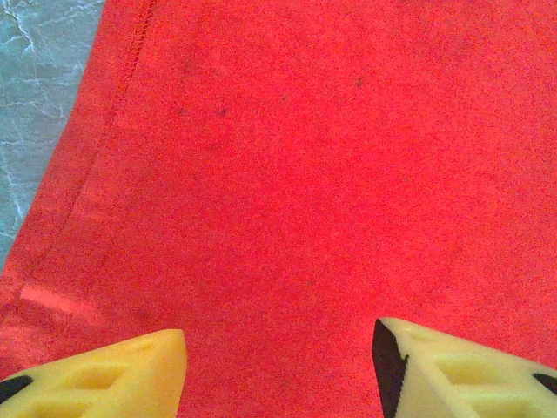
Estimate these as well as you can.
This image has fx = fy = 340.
* **farther item, the point at <365, 75> vs the point at <409, 367>:** The point at <365, 75>
* **the point at <150, 324> z-depth:** 141 mm
* **the point at <450, 169> compared to the point at <119, 112>, nearer:** The point at <119, 112>
